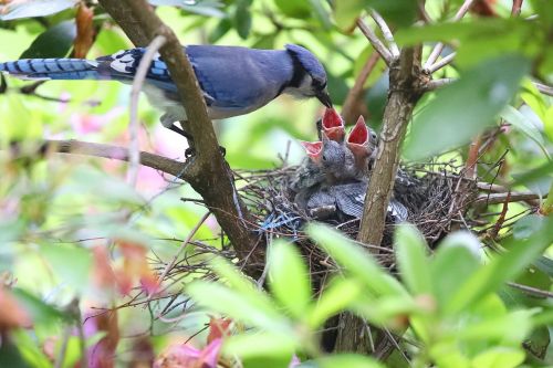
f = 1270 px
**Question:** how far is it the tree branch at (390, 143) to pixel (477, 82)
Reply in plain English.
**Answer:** Measured point to point, the tree branch at (390, 143) and pixel (477, 82) are 27.8 centimetres apart.

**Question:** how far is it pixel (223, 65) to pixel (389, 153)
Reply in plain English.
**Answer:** Measured point to point, pixel (223, 65) and pixel (389, 153) are 38.8 centimetres apart.

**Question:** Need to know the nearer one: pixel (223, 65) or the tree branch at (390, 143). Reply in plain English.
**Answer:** When pixel (223, 65) and the tree branch at (390, 143) are compared by distance to the camera, the closer is the tree branch at (390, 143).

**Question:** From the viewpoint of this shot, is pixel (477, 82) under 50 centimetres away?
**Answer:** no

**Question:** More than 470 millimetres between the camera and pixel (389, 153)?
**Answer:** yes

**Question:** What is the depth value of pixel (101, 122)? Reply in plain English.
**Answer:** Seen from the camera, pixel (101, 122) lies at a depth of 144.6 centimetres.

